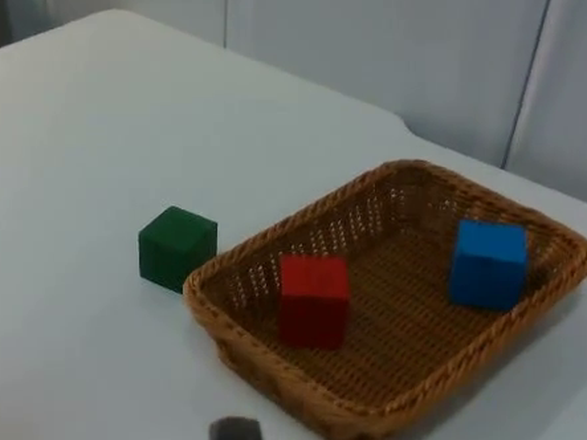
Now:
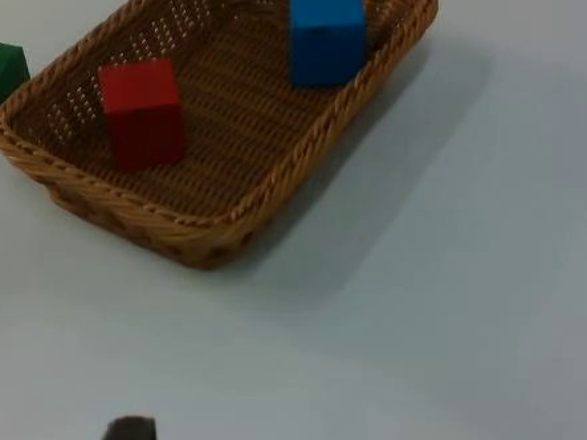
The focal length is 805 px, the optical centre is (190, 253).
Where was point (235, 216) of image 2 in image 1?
[388, 411]
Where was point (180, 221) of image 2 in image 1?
[338, 404]
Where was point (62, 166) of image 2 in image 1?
[241, 332]
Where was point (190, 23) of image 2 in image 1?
[362, 228]
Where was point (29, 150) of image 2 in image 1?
[215, 313]
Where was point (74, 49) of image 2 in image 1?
[264, 235]
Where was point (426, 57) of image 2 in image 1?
[577, 301]
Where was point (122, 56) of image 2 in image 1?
[301, 246]
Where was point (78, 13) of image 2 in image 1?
[263, 200]
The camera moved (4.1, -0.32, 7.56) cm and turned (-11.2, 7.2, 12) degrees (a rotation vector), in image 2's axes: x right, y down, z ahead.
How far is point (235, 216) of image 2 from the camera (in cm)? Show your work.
Match in image 1: (388, 411)
Lens distortion: small
Without the rotation = (388, 411) rotated by (11.2, -7.2, -12) degrees = (293, 218)
Parallax in x = 293 − 235 = 58 px
Pixels from centre = 293 − 190 = 103 px
Depth = (focal length × move right − pixels from centre × move ahead) / parallax = (805 × 4.1 − 103 × 7.56) / 58 = (3300.5 − 778.68) / 58 = 2521.82 / 58 = 43.5 cm
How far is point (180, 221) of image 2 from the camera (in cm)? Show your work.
Match in image 1: (338, 404)
Lens distortion: small
Without the rotation = (338, 404) rotated by (11.2, -7.2, -12) degrees = (245, 222)
Parallax in x = 245 − 180 = 65 px
Pixels from centre = 245 − 190 = 55 px
Depth = (focal length × move right − pixels from centre × move ahead) / parallax = (805 × 4.1 − 55 × 7.56) / 65 = (3300.5 − 415.8) / 65 = 2884.7 / 65 = 44.4 cm
